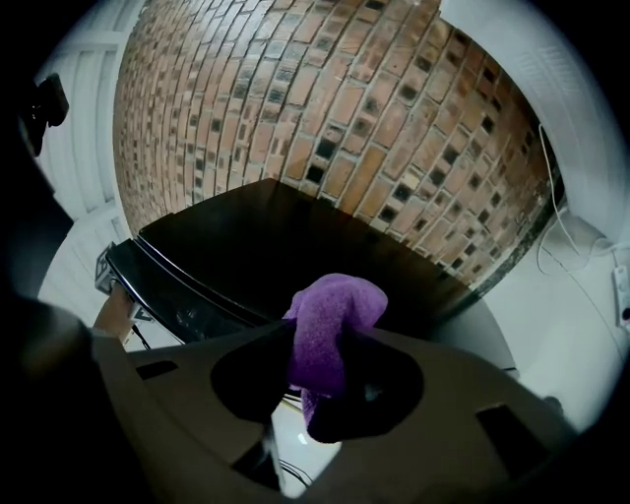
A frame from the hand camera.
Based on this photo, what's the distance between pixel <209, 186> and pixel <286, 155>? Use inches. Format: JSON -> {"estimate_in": 13.2}
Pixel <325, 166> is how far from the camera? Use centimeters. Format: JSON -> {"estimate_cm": 37.2}
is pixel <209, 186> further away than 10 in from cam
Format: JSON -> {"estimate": true}
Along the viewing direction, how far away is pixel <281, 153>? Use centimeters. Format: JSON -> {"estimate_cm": 36.9}
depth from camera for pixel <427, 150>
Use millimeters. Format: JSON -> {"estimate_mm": 289}
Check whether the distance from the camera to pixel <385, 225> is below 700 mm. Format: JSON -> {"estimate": true}
